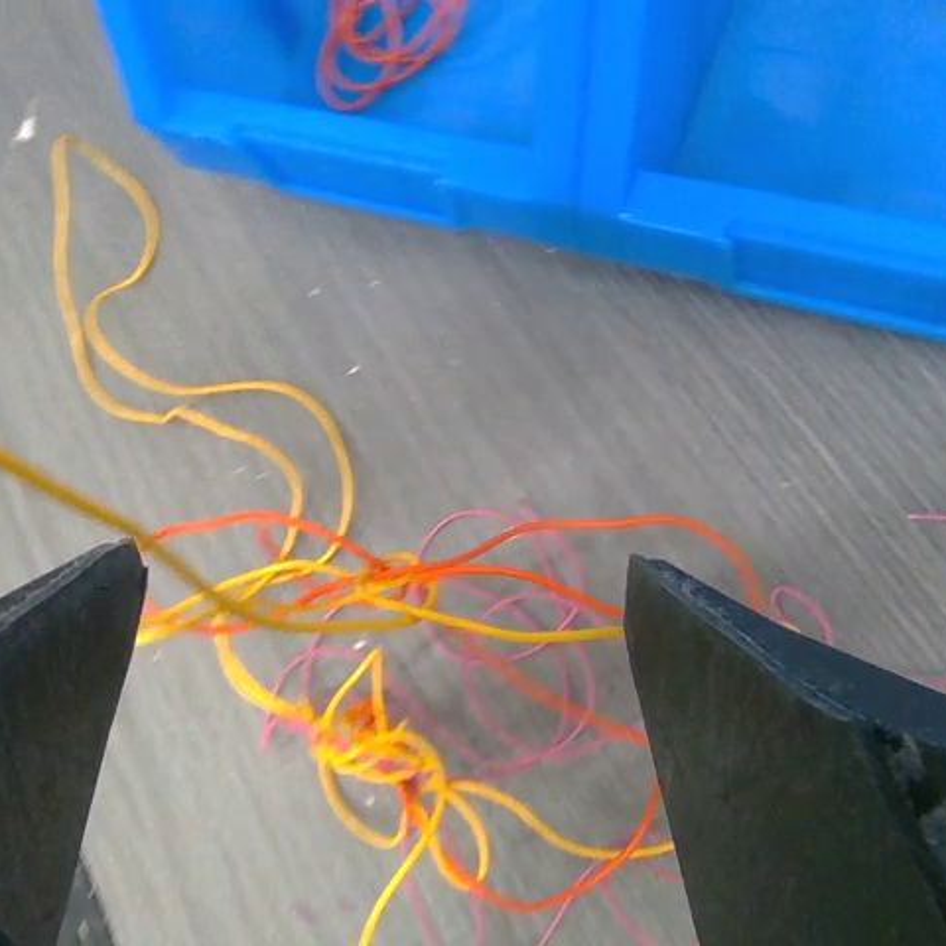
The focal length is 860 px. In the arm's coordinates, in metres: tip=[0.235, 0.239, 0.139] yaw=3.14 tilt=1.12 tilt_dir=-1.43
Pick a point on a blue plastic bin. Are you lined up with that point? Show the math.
Blue plastic bin: pixel (915, 166)
Where the gripper would land if lowered straight down: (505, 615)
Error right in the picture: about 0.130 m
Error up in the picture: about 0.130 m
Picture right, in the arm's axes = (cos(yaw), sin(yaw)) = (cos(3.14), sin(3.14)) = (-1.000, 0.002)
Picture up, in the arm's axes = (-sin(yaw), cos(yaw)) = (-0.002, -1.000)
Move = error right * picture right + error up * picture up = 0.130 * (-1.000, 0.002) + 0.130 * (-0.002, -1.000) = (-0.130, -0.130) m
Target = tip + move = (0.235, 0.239) + (-0.130, -0.130) = (0.105, 0.109) m
Distance to move = sqrt((-0.130)^2 + (-0.130)^2) = 0.184 m
Lined up (within 0.02 m)? 0.184 >= 0.02, so no
